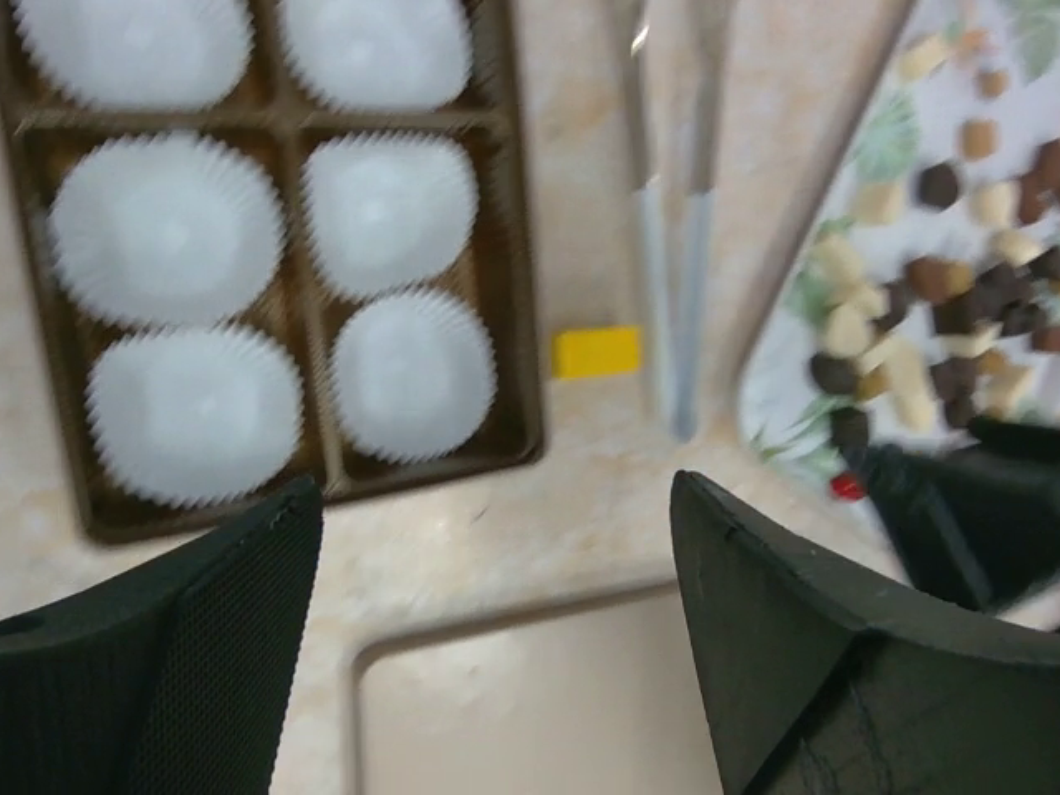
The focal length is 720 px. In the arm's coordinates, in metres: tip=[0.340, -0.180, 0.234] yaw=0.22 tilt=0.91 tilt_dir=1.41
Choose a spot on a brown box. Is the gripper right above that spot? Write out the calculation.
Brown box: at (267, 120)
Spot straight below the gripper: (318, 424)
Gap right in the image: about -0.023 m
Gap up in the image: about 0.121 m
Image right, in the arm's axes = (cos(yaw), sin(yaw)) = (cos(0.22), sin(0.22)) = (0.976, 0.218)
Image up, in the arm's axes = (-sin(yaw), cos(yaw)) = (-0.218, 0.976)
Move = gap right * image right + gap up * image up = -0.023 * (0.976, 0.218) + 0.121 * (-0.218, 0.976) = (-0.049, 0.113) m
Goal = tip + move = (0.340, -0.180) + (-0.049, 0.113) = (0.291, -0.067) m
Distance to move = sqrt((-0.049)^2 + 0.113^2) = 0.123 m
Lined up (within 0.02 m)? 0.123 >= 0.02, so no
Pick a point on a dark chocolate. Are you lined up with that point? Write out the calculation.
Dark chocolate: at (848, 421)
Spot straight below the gripper: (318, 424)
Gap right in the image: about 0.352 m
Gap up in the image: about -0.010 m
Image right, in the arm's axes = (cos(yaw), sin(yaw)) = (cos(0.22), sin(0.22)) = (0.976, 0.218)
Image up, in the arm's axes = (-sin(yaw), cos(yaw)) = (-0.218, 0.976)
Move = gap right * image right + gap up * image up = 0.352 * (0.976, 0.218) + (-0.010) * (-0.218, 0.976) = (0.346, 0.067) m
Goal = tip + move = (0.340, -0.180) + (0.346, 0.067) = (0.686, -0.113) m
Distance to move = sqrt(0.346^2 + 0.067^2) = 0.352 m
Lined up (within 0.02 m)? 0.352 >= 0.02, so no
